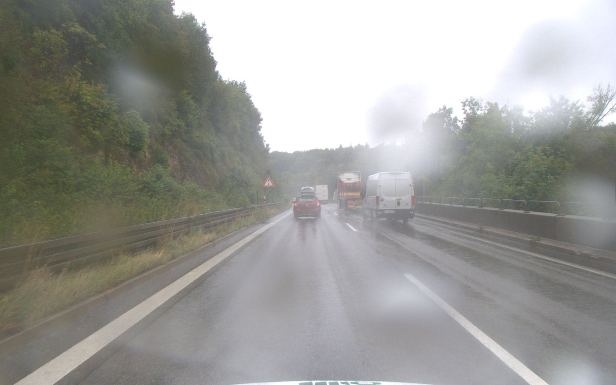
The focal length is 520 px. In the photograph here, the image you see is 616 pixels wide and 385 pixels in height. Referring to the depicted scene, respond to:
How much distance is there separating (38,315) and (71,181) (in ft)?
34.3

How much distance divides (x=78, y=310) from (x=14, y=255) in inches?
43.0

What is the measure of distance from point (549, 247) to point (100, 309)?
12.3m

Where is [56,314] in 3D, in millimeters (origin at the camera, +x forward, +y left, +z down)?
(5955, 2943, 1371)

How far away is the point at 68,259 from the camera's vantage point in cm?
763

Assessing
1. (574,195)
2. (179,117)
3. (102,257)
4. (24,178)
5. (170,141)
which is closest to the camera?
(102,257)

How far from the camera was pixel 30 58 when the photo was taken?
21211mm

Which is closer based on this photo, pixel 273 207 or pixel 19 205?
pixel 19 205

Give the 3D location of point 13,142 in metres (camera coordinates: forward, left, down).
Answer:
(15.27, 8.83, -1.31)

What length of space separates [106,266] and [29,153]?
795 cm

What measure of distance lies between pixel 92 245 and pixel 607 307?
776cm

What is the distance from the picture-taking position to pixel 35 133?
1543 centimetres

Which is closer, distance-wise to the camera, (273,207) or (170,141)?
(170,141)

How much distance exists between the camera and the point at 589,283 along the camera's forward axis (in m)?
9.18

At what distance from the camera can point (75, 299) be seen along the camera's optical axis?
6415 millimetres

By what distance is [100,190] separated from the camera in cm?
1598

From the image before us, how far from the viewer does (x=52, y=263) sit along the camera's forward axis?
24.2 ft

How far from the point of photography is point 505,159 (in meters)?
33.2

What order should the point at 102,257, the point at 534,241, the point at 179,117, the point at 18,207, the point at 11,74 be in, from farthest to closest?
the point at 179,117 → the point at 11,74 → the point at 534,241 → the point at 18,207 → the point at 102,257

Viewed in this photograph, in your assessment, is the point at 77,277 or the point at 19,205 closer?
the point at 77,277

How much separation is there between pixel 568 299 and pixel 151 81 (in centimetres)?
3866

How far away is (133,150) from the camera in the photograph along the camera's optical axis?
27617 mm

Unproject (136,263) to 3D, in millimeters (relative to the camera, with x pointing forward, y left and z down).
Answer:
(9020, 3067, 1233)
